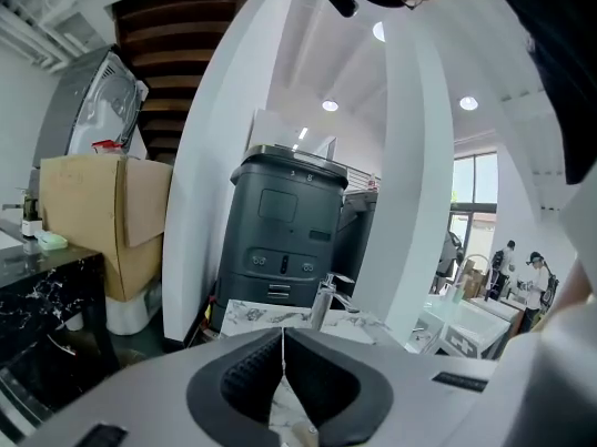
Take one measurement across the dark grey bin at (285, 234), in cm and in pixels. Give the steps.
Physical size ≈ 51.5 cm
Edge pixels: (225, 234), (333, 249)
Apparent size = √((333 - 225)² + (249 - 234)²) = 109 px
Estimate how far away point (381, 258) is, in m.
0.61
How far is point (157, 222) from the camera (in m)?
0.52
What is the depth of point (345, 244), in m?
1.09
